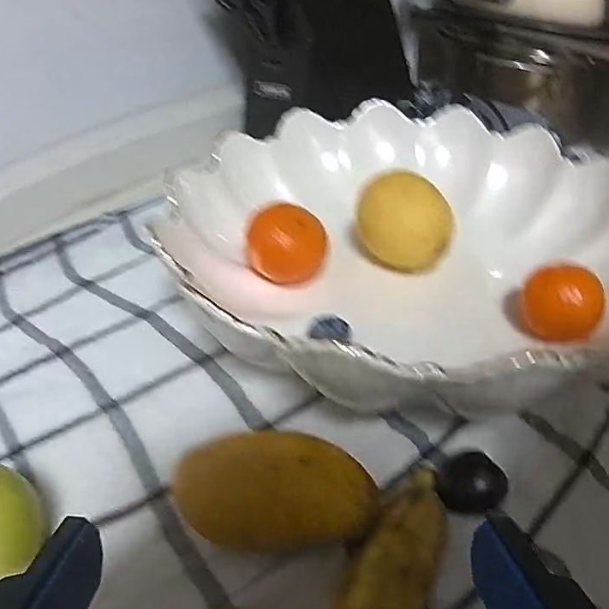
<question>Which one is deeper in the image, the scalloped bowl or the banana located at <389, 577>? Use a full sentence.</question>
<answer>Looking at the banana located at <389, 577> and the scalloped bowl, the one further back is the scalloped bowl.</answer>
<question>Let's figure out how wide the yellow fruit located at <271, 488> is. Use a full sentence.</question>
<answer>Measured across, the yellow fruit located at <271, 488> comes to 4.6 cm.</answer>
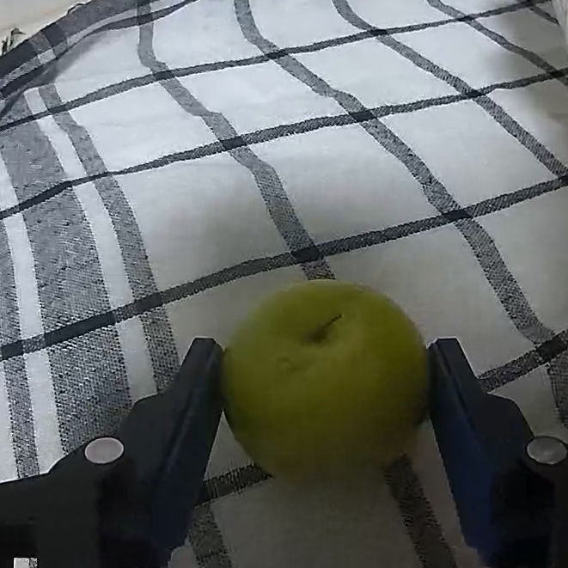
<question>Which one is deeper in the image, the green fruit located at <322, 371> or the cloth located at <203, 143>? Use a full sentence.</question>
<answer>Looking at the cloth located at <203, 143> and the green fruit located at <322, 371>, the one further back is the cloth.</answer>
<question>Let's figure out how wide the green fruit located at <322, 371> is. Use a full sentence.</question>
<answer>Measured across, the green fruit located at <322, 371> comes to 4.3 cm.</answer>
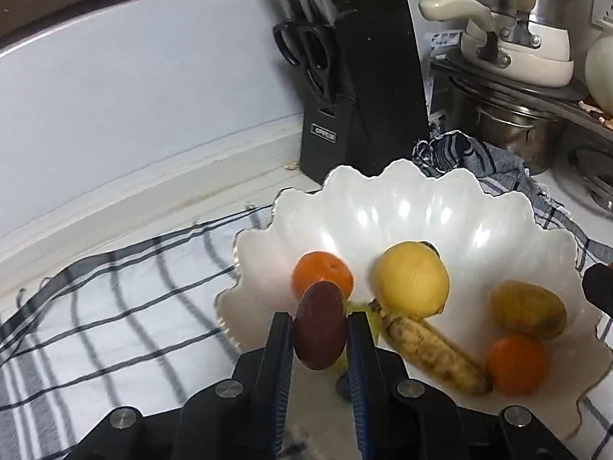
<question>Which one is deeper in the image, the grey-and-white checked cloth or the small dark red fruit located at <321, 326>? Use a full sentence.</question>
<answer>Looking at the small dark red fruit located at <321, 326> and the grey-and-white checked cloth, the one further back is the grey-and-white checked cloth.</answer>
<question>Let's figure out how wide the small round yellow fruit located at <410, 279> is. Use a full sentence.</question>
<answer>Measured across, the small round yellow fruit located at <410, 279> comes to 6.0 cm.</answer>
